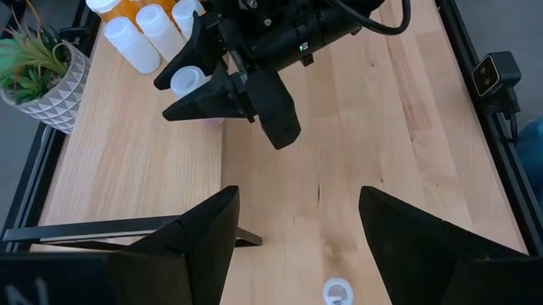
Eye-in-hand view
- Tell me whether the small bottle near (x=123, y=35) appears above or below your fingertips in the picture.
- above
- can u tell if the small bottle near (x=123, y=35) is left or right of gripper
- left
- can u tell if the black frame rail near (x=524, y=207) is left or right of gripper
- right
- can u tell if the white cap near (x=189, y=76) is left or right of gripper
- left
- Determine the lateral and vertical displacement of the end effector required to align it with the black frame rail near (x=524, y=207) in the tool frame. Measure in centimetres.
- 29.3 centimetres right; 11.6 centimetres down
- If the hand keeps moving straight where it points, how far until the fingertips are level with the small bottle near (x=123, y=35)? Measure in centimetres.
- 22.6 centimetres
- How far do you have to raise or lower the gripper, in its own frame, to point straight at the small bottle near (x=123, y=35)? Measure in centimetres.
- 7.7 centimetres up
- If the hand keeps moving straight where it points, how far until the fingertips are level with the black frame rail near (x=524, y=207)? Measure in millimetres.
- 193 millimetres
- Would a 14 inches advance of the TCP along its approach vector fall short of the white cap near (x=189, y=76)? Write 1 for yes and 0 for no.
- 0
